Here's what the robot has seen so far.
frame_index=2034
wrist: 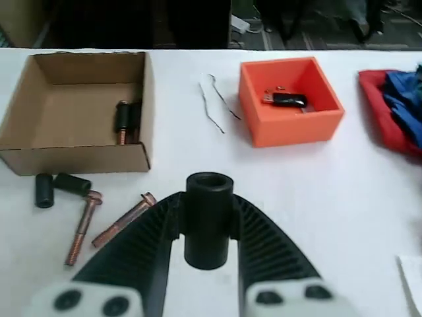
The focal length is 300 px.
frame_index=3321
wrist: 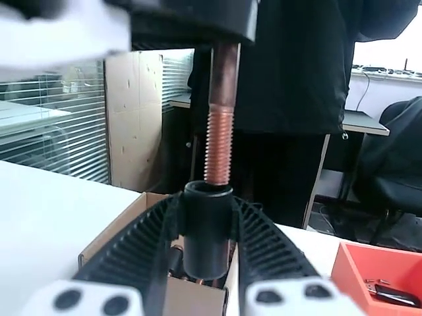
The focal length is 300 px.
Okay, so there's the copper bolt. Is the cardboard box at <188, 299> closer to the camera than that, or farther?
farther

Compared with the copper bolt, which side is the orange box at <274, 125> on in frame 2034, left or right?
right

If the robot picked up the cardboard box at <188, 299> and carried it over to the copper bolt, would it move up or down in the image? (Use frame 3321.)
up

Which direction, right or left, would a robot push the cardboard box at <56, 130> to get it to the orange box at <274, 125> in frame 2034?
right

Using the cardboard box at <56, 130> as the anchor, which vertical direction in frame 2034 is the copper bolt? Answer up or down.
down

